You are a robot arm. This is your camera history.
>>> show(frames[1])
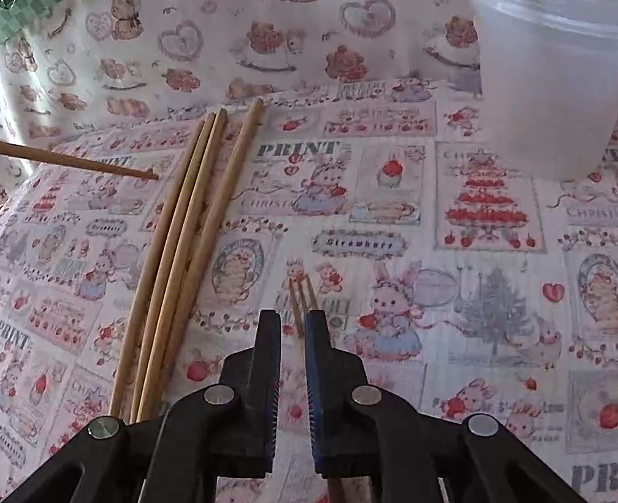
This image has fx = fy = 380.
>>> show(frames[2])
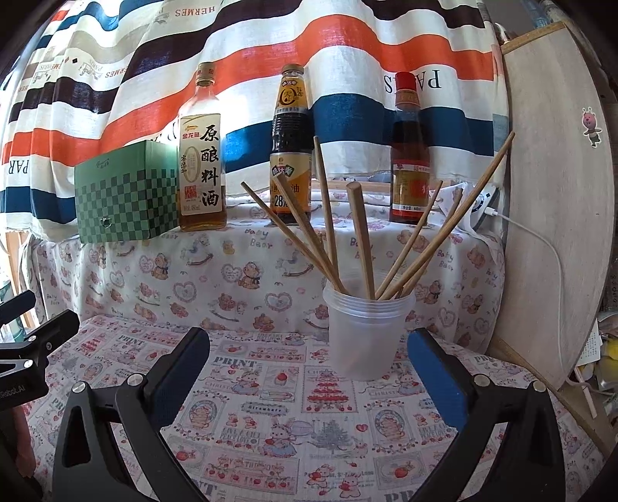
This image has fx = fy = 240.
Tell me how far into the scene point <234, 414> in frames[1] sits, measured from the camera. About 7.6 centimeters
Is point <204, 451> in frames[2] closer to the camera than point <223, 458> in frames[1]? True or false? False
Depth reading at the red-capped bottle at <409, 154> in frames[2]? About 30.5 centimeters
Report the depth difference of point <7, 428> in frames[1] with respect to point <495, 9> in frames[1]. About 5.0 centimeters
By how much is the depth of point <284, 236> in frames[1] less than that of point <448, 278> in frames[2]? 11.4 centimeters
